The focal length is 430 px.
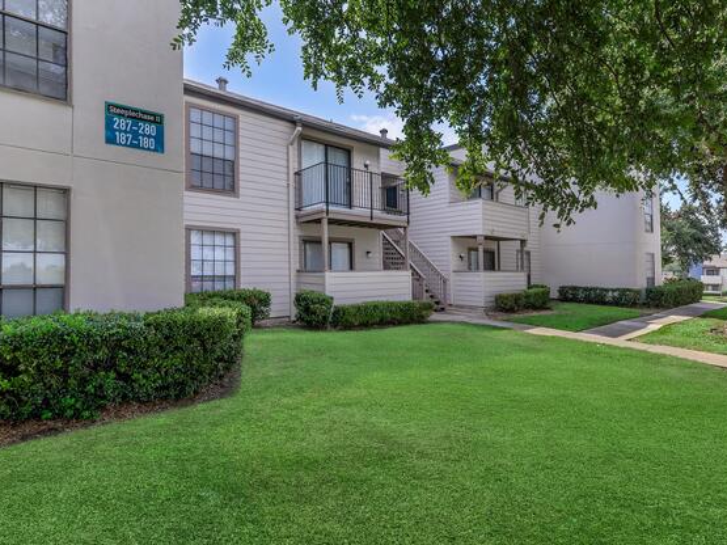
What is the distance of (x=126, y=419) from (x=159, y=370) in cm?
64

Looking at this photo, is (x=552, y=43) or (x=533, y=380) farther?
(x=533, y=380)

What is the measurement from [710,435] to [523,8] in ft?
14.4

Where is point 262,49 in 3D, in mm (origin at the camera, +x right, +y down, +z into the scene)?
(-1122, -2474, 4760)

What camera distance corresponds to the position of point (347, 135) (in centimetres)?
1340

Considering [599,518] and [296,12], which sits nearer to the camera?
[599,518]

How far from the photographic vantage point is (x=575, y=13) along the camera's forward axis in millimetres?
3680

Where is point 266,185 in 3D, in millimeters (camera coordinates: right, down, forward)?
(-2748, -2458, 12134)

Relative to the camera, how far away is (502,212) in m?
17.4

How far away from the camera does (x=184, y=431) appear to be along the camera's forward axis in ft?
13.1

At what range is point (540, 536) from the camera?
2.59 meters

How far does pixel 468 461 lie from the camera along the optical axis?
11.5ft

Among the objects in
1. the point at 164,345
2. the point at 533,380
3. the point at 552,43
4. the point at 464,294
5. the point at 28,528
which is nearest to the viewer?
the point at 28,528

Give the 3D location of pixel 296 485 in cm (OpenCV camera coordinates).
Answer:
(-48, 151, 306)

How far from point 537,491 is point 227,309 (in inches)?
173

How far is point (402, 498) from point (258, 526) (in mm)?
967

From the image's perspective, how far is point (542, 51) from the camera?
4.16 m

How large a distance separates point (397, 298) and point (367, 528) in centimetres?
1102

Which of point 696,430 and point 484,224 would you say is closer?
point 696,430

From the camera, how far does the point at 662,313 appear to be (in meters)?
16.6

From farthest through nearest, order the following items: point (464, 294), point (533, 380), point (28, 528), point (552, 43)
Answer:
point (464, 294) → point (533, 380) → point (552, 43) → point (28, 528)

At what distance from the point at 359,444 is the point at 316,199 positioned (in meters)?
9.62

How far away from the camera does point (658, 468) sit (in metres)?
3.54
